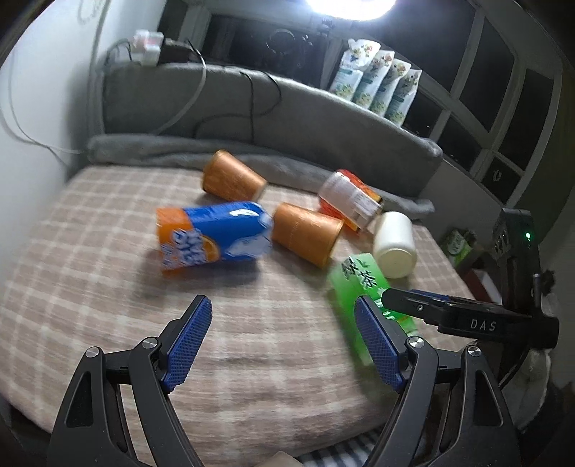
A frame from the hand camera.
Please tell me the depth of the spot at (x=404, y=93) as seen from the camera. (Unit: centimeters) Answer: Approximately 50 centimeters.
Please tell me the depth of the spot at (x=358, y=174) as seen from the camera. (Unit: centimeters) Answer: Approximately 49 centimeters.
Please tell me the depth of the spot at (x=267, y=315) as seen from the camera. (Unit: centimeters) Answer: Approximately 22 centimeters.
